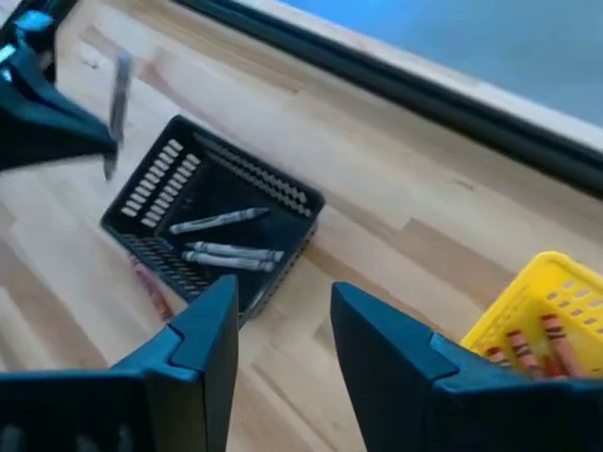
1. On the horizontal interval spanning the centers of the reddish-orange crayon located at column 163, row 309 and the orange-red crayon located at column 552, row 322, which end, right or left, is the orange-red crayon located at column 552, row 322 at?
right
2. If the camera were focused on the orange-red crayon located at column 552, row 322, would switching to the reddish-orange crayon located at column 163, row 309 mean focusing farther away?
yes
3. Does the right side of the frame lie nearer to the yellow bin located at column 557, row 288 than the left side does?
yes
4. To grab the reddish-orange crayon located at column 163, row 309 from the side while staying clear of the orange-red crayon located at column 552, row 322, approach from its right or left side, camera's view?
left
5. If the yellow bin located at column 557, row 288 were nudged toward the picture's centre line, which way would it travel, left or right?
left
